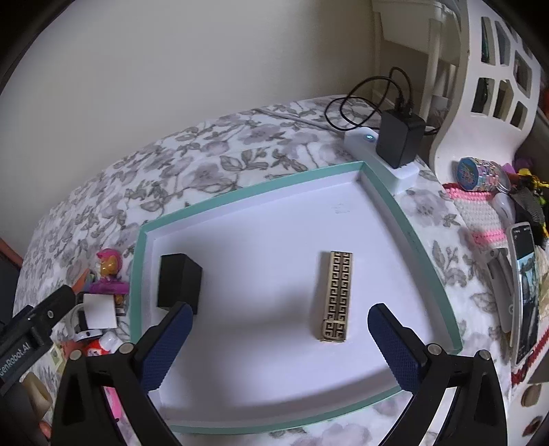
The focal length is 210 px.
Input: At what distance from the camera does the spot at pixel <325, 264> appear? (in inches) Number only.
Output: 7.8
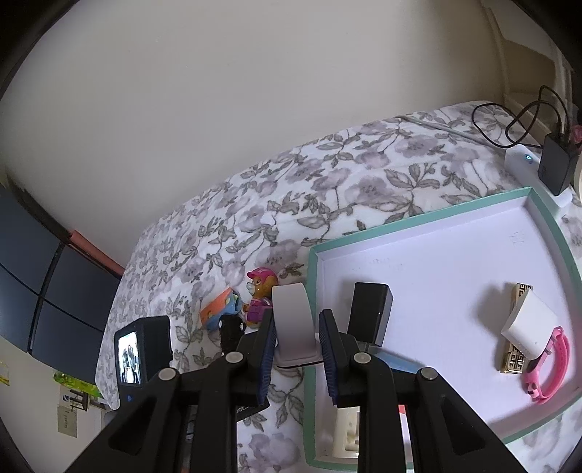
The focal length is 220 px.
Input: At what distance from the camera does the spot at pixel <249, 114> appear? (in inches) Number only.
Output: 16.8
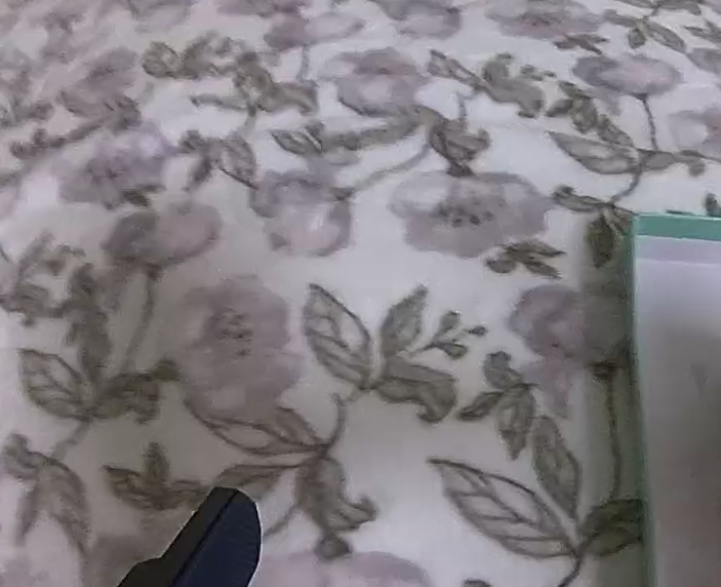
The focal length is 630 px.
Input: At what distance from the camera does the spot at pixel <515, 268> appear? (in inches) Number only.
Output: 10.9
